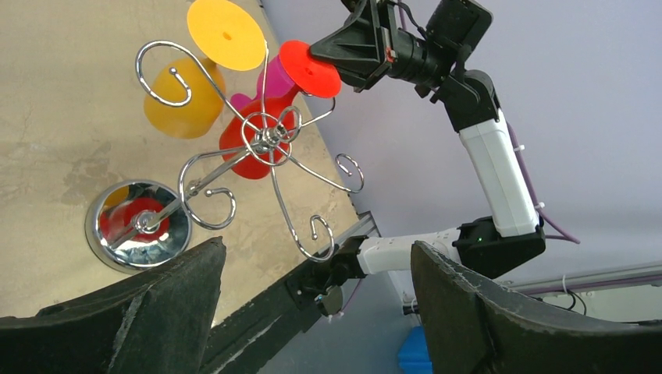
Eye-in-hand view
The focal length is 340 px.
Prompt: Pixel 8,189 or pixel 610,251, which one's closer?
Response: pixel 8,189

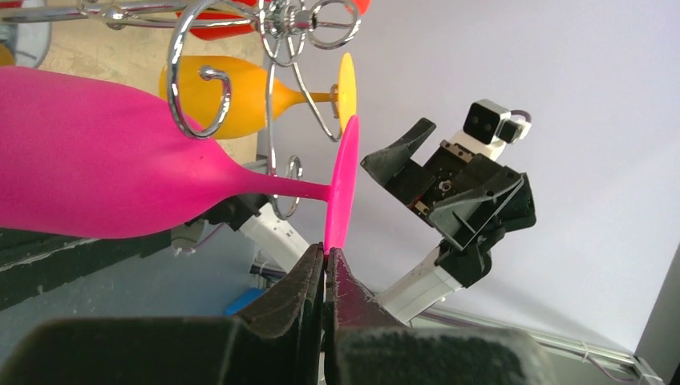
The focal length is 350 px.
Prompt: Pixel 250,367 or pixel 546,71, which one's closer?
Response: pixel 250,367

